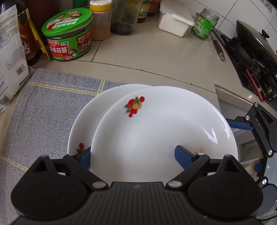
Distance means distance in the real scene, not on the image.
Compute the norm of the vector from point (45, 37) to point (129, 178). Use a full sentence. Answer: The 3D distance between point (45, 37) and point (129, 178) comes to 27.2 centimeters.
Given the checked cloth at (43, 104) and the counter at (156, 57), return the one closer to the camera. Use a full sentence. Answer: Comparing the checked cloth at (43, 104) and the counter at (156, 57), the smaller distance from the camera belongs to the checked cloth.
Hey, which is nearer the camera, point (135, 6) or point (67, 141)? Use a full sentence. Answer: Looking at point (135, 6) and point (67, 141), what sits nearer the lens is point (67, 141).
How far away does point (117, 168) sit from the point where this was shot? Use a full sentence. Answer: The range from the camera to point (117, 168) is 13.5 centimeters.
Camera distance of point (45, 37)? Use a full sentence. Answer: Measured from the camera, point (45, 37) is 16.1 centimeters away.
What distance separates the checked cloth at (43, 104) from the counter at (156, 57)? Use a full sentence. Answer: Taking depth into account, the checked cloth at (43, 104) and the counter at (156, 57) are 25.3 centimeters apart.
